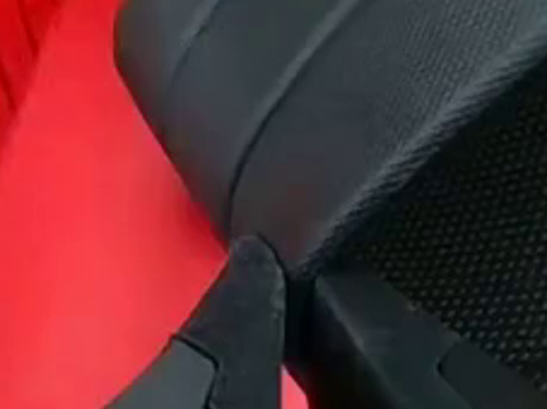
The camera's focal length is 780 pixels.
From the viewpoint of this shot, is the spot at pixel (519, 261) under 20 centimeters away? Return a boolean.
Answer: true
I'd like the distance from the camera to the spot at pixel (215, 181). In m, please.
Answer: 0.122 meters.
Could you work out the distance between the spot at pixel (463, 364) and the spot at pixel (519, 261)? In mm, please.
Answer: It comes to 61 millimeters.
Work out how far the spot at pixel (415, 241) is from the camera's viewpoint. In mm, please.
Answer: Close to 133 millimeters.
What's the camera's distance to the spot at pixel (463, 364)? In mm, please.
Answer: 73 millimeters from the camera.
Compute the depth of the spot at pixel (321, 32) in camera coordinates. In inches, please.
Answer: The depth is 4.3 inches.
